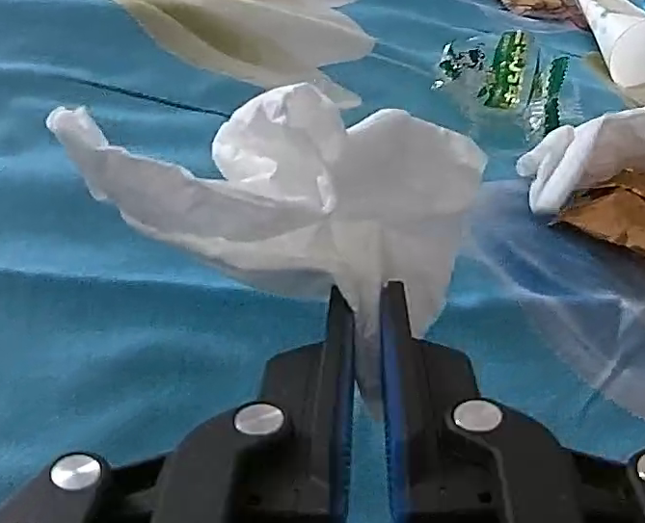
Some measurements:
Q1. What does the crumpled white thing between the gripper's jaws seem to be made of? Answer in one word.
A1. Tissue

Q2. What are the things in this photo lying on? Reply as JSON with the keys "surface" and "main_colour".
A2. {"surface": "cloth", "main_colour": "blue"}

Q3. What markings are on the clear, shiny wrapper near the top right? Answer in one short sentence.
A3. The clear wrapper has green bands with yellowish markings on them.

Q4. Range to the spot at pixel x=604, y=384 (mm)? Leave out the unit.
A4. 193

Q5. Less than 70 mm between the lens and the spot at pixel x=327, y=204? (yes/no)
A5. No

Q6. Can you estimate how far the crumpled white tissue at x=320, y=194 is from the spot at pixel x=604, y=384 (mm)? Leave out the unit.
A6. 136

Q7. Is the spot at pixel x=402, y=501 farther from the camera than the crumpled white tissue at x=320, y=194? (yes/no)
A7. No

